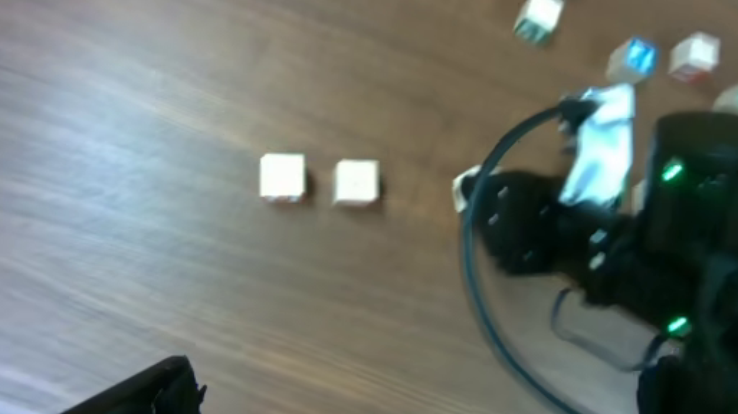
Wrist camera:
The physical width of the animal cube at (632, 63) comes out to 43mm.
